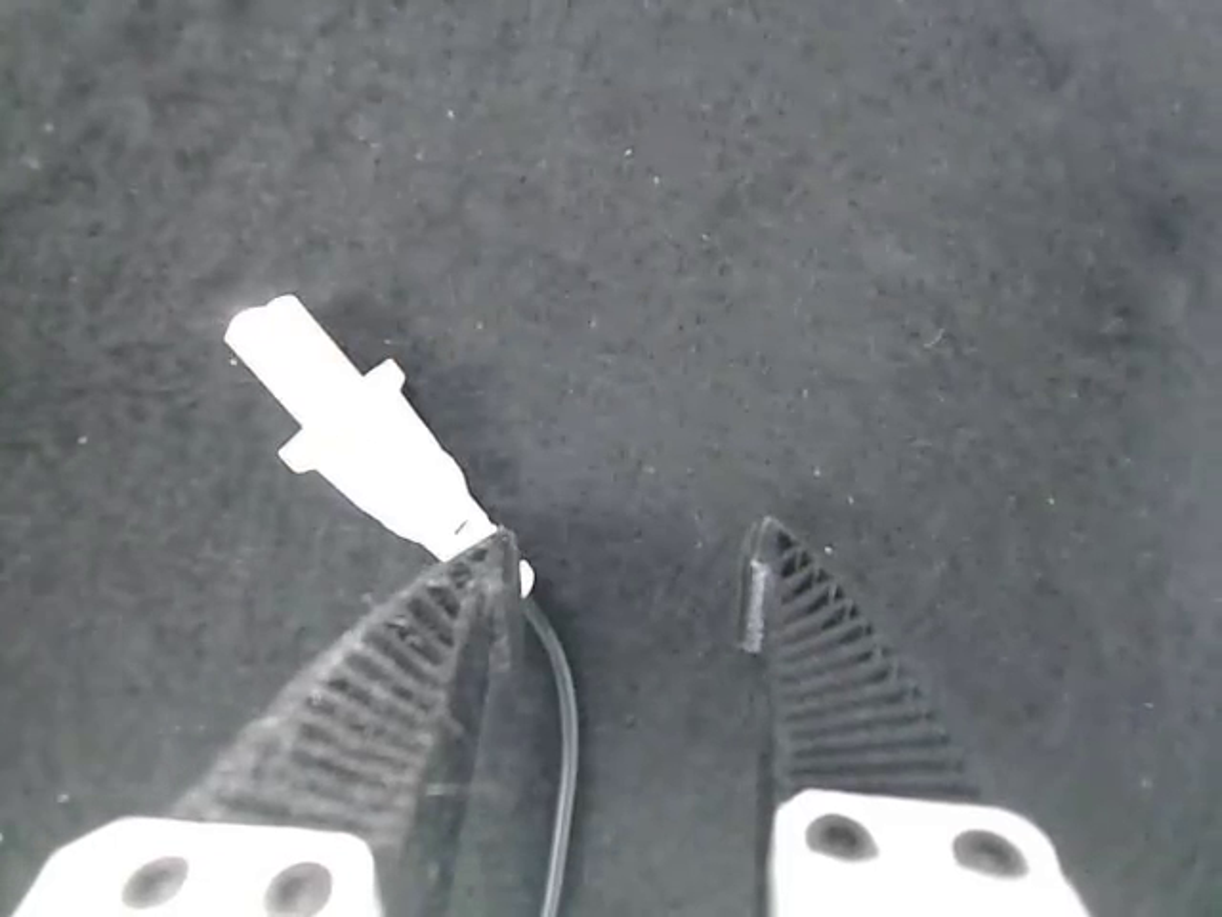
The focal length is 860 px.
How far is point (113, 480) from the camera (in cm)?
12.5
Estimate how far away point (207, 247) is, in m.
0.125
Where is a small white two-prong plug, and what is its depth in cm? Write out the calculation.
Position in the image: (365, 449)
Endpoints: (272, 300), (420, 545)
Span in pixels = sqrt((420 - 272)^2 + (545 - 300)^2) = 286 px
Physical span ≈ 4.1 cm
Distance = focal length * physical span / span in pixels = 860 * 4.1 / 286 = 12.3 cm
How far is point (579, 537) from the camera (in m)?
0.131
